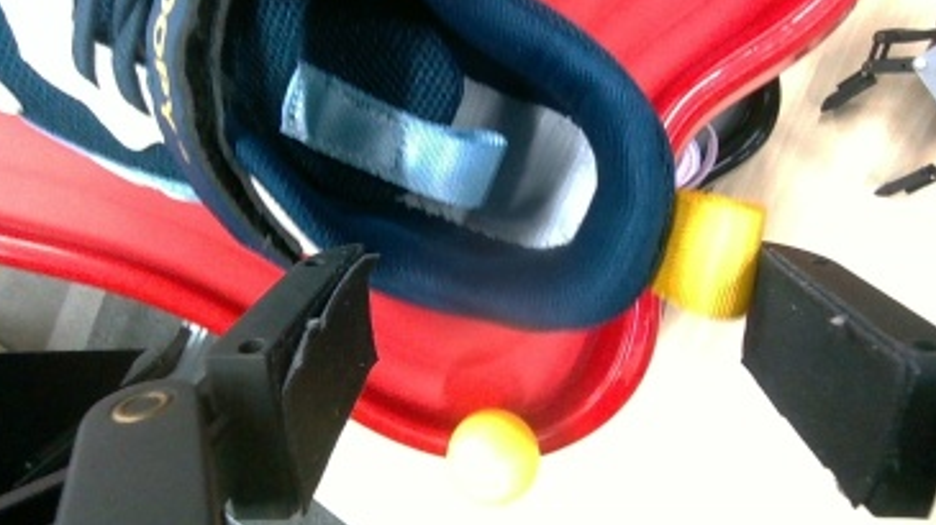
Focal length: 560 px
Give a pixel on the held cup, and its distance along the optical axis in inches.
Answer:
can't see any held cup
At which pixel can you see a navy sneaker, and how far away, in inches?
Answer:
(409, 129), 5 inches
